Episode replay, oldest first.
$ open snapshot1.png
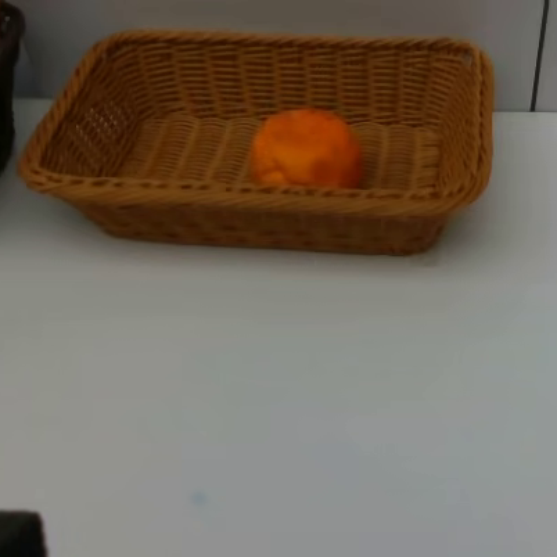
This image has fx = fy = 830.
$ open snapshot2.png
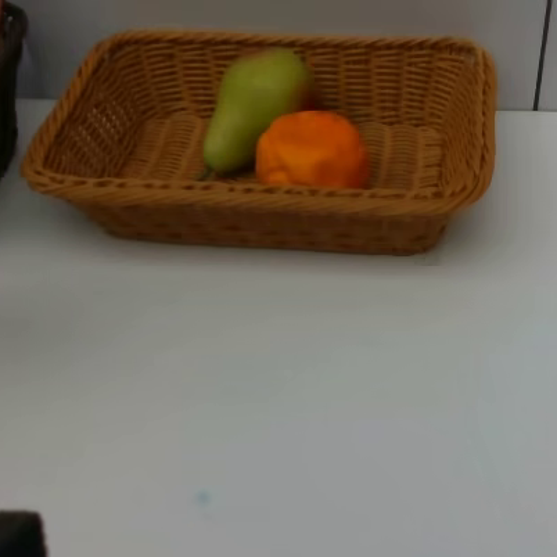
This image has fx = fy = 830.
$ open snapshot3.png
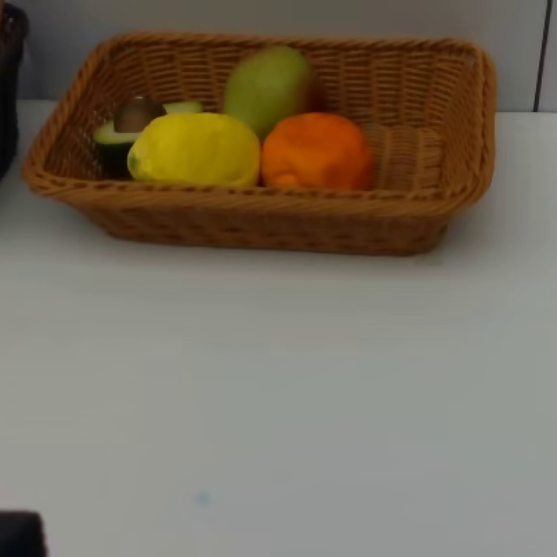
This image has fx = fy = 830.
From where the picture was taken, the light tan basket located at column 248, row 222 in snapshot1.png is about 53.6 cm away.
